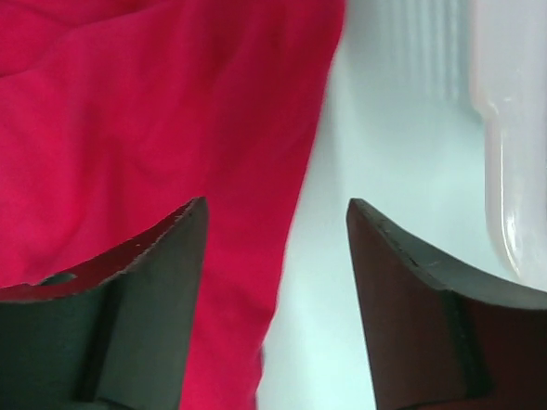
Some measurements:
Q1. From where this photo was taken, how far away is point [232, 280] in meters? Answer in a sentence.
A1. Point [232, 280] appears at a camera distance of 0.232 m.

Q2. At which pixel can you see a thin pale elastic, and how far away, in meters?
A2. The camera can't see the thin pale elastic from here.

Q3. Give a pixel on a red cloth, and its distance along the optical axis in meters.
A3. [142, 110], 0.219 m

